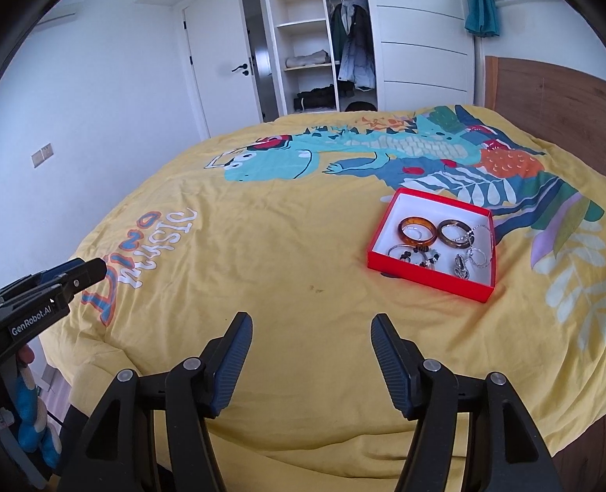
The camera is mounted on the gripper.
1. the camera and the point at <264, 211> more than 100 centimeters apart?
nope
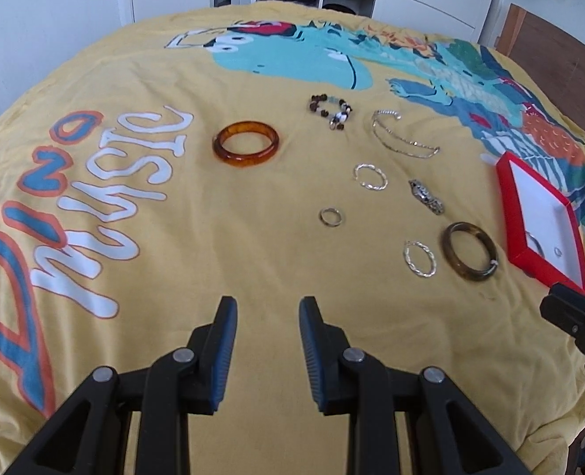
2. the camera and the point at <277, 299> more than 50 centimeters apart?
nope
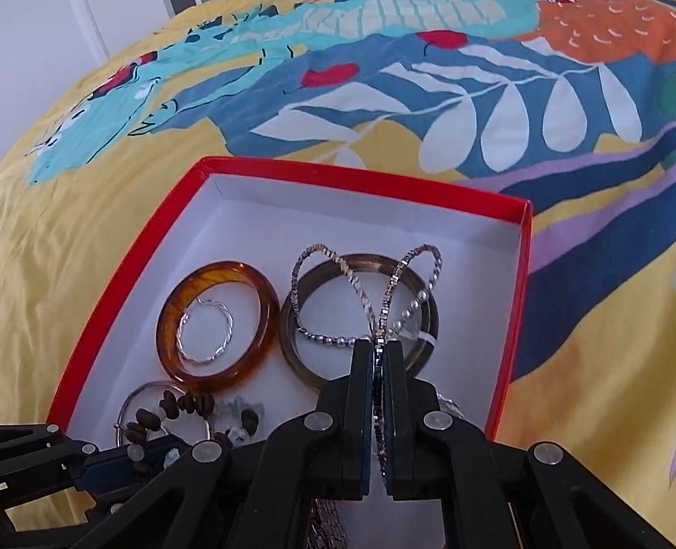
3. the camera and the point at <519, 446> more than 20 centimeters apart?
nope
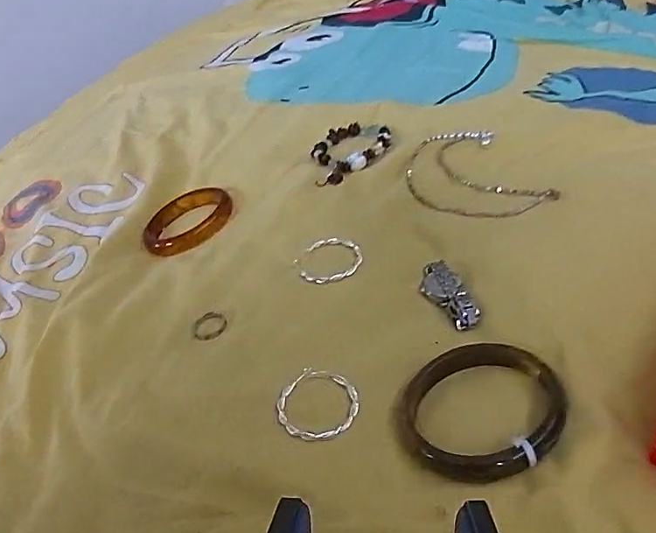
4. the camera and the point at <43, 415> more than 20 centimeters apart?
yep
